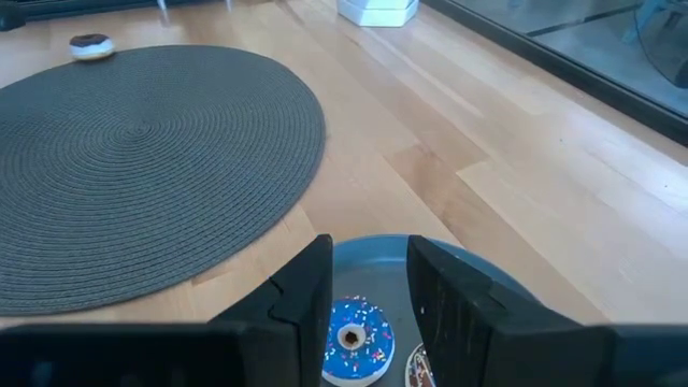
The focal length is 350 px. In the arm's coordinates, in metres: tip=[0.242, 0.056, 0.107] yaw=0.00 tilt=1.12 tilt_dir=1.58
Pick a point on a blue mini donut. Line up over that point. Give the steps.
Blue mini donut: pixel (353, 343)
Spot straight below the gripper: (366, 364)
Error right in the image ≈ -0.007 m
Error up in the image ≈ 0.011 m
Image right, in the arm's axes = (cos(yaw), sin(yaw)) = (cos(0.00), sin(0.00)) = (1.000, 0.000)
Image up, in the arm's axes = (-sin(yaw), cos(yaw)) = (0.000, 1.000)
Move = error right × image right + error up × image up = -0.007 × (1.000, 0.000) + 0.011 × (0.000, 1.000) = (-0.007, 0.011) m
Target = tip + move = (0.242, 0.056) + (-0.007, 0.011) = (0.235, 0.067) m
Distance to move = √((-0.007)² + 0.011²) = 0.013 m
Already lined up (within 0.02 m)? 0.013 < 0.02, so yes
